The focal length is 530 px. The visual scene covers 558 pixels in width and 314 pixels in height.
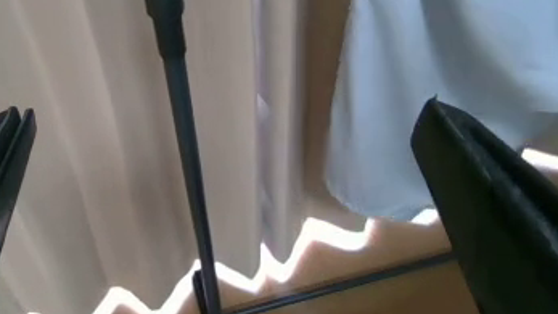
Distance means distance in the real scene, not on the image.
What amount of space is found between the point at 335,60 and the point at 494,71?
10.38 inches

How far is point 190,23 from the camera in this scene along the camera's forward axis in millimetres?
723

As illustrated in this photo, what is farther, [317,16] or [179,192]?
[179,192]

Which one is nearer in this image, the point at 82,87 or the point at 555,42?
the point at 555,42

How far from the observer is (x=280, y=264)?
1.238 meters

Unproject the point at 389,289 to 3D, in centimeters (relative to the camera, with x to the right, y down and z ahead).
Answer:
(23.4, 28.9, 122.8)

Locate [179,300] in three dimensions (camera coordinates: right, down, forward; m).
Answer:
(-0.229, 0.325, 1.184)

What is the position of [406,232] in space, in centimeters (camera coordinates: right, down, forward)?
(28.5, 17.5, 130.8)

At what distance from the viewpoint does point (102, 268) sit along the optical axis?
1076mm

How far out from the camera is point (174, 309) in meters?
1.171

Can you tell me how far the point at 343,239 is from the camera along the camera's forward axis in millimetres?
1282

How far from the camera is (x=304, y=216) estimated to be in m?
1.209

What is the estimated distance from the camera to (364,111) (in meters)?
0.689

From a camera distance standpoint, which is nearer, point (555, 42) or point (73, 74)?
point (555, 42)

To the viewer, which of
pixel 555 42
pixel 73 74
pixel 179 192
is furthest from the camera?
pixel 179 192

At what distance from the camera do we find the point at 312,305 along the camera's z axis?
1.200 meters

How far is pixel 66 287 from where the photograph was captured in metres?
1.013

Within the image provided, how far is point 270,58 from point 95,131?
0.942ft

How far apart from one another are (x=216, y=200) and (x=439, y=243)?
1.863 ft

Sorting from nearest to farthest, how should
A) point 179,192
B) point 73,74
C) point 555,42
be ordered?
point 555,42 < point 73,74 < point 179,192

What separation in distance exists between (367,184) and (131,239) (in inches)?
18.98

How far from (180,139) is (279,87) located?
0.812 ft

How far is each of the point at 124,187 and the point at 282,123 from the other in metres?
0.294
